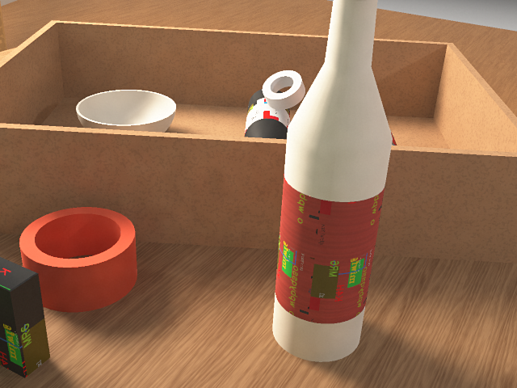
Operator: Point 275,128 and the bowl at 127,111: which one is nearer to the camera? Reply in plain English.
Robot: It's point 275,128.
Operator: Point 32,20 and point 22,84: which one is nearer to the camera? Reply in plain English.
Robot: It's point 22,84.
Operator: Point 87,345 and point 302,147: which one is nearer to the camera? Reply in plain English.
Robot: It's point 302,147.
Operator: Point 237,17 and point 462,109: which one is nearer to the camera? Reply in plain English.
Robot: It's point 462,109.
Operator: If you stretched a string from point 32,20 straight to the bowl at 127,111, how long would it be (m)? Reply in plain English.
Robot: About 3.624 metres, straight-line.
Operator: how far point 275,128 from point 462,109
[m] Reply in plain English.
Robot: Roughly 0.262 metres.
